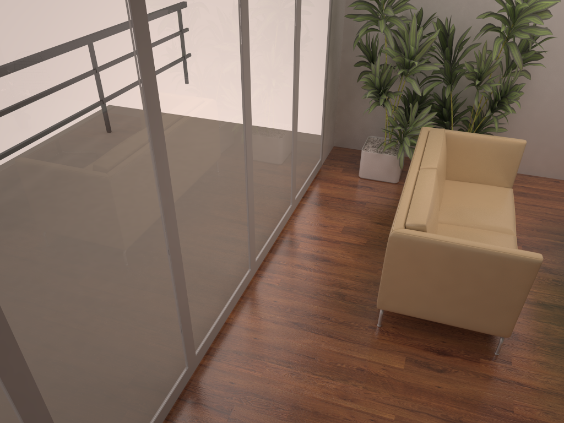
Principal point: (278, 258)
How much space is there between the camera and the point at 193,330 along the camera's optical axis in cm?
293

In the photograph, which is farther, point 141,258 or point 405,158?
point 405,158

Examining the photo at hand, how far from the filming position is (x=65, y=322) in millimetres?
1792

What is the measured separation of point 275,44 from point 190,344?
2.04 m

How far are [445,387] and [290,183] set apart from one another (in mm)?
2174

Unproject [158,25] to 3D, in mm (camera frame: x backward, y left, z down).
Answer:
(-1959, 483, -942)

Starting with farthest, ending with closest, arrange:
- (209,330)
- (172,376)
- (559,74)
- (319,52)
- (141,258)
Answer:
(559,74) > (319,52) > (209,330) > (172,376) > (141,258)

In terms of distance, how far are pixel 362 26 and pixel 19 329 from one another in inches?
181

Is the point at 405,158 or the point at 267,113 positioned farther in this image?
the point at 405,158

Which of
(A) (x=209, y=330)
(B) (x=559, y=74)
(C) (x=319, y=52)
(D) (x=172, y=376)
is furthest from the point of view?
(B) (x=559, y=74)

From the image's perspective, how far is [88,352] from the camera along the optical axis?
1963 mm

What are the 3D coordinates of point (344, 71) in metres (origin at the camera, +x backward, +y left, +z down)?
(-5.29, -0.72, -2.04)

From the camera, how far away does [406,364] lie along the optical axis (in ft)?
10.3

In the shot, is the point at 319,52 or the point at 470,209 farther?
the point at 319,52

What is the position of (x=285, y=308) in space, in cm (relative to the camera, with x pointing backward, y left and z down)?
(-356, -5, 37)

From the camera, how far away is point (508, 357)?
3.20 m

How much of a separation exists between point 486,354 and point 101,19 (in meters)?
2.91

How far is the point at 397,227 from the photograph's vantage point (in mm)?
2978

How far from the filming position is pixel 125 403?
234 cm

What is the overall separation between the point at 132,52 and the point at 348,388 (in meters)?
2.19

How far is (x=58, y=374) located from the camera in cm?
181

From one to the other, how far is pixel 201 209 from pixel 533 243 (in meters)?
3.07

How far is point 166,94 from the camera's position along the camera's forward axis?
2117 mm
